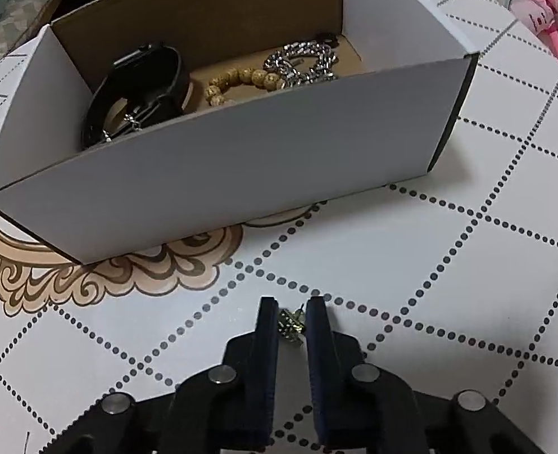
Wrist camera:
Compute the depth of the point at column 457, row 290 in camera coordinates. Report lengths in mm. 127 mm or so.
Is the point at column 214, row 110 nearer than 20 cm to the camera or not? yes
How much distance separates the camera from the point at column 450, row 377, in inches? 4.5 in or so.
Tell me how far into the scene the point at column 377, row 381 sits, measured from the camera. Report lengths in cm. Approximately 7.1 cm.
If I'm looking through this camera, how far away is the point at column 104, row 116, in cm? The camera is 17.9 cm from the point at column 104, row 116.
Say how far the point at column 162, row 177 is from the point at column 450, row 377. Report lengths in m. Somewhere around 0.129 m.
